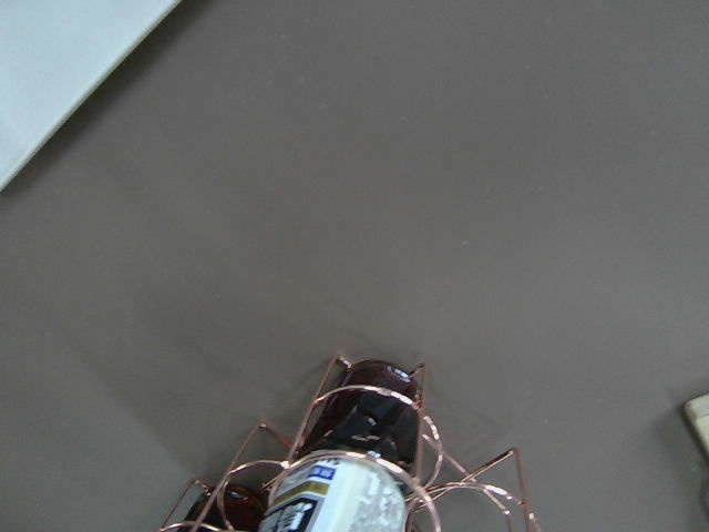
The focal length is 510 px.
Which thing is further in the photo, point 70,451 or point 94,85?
point 70,451

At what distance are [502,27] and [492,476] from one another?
0.30 m

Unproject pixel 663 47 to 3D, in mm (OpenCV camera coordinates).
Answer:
(157, -111, 261)

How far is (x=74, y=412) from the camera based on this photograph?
0.41 metres

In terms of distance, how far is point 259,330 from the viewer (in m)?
0.36

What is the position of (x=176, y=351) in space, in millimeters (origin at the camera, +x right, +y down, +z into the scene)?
(-131, 64, 373)

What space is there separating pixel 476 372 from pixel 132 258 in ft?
0.81

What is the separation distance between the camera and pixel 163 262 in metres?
0.35

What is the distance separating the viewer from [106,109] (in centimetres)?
31.1

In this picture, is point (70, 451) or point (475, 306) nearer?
point (475, 306)

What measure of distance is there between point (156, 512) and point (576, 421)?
0.35 meters

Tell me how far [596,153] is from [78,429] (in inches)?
16.94

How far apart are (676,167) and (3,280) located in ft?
1.46

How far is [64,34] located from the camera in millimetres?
296

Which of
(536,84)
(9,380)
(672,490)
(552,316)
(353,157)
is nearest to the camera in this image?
(536,84)

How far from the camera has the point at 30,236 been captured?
353 mm

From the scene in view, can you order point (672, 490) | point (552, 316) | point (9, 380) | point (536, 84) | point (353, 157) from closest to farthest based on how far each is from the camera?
point (536, 84) → point (353, 157) → point (552, 316) → point (672, 490) → point (9, 380)

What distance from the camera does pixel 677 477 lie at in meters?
0.36

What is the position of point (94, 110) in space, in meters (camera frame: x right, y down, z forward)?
(-0.160, -0.094, 0.313)

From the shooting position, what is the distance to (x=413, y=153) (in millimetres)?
298

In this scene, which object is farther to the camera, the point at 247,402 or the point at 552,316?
the point at 247,402

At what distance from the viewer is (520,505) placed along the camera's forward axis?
383 millimetres

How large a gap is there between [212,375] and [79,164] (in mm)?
169
